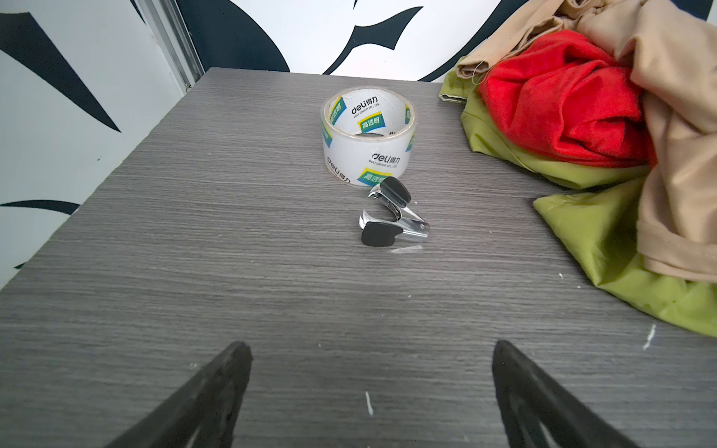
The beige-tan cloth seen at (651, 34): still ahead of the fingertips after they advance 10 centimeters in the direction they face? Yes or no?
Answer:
yes
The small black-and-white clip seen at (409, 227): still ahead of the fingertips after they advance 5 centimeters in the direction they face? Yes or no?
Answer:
yes
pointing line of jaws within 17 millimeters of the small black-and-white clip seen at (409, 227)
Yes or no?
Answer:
no
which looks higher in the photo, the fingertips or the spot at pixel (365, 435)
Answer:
the fingertips
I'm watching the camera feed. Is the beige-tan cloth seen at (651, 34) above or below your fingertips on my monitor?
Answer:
above
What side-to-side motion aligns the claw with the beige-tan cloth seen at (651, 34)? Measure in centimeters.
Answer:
right: 20.8 centimeters
